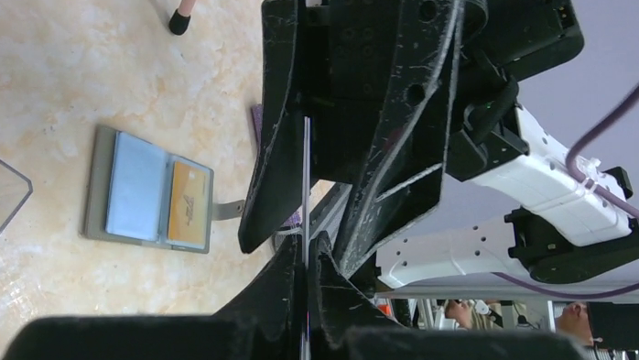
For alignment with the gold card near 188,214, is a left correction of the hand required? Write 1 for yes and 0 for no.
1

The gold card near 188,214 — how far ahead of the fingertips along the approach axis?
185 mm

